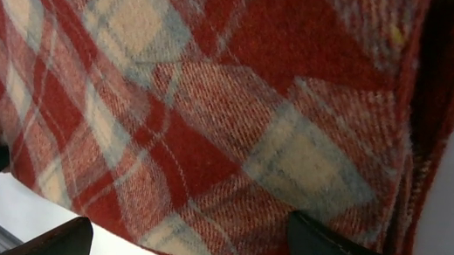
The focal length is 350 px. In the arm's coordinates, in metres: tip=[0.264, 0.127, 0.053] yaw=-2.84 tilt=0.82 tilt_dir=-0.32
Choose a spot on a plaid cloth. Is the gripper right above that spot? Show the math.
Plaid cloth: at (183, 105)
Where the gripper would land: (221, 202)
Error right in the image ≈ -0.021 m
Error up in the image ≈ 0.044 m
Image right, in the arm's axes = (cos(yaw), sin(yaw)) = (cos(-2.84), sin(-2.84)) = (-0.955, -0.297)
Image up, in the arm's axes = (-sin(yaw), cos(yaw)) = (0.297, -0.955)
Move = error right × image right + error up × image up = -0.021 × (-0.955, -0.297) + 0.044 × (0.297, -0.955) = (0.033, -0.036) m
New position = tip + move = (0.264, 0.127) + (0.033, -0.036) = (0.297, 0.091) m
Distance to move = √(0.033² + (-0.036)²) = 0.049 m
Lined up (within 0.02 m)? 0.049 ≥ 0.02, so no
